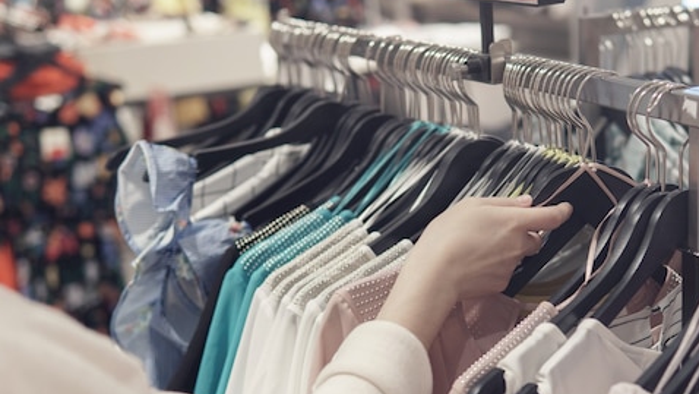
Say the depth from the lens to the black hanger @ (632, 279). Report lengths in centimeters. Roughly 126 cm.
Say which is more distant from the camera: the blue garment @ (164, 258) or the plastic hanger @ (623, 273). The blue garment.
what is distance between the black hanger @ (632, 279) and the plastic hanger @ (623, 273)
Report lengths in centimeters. Roughly 1 cm.
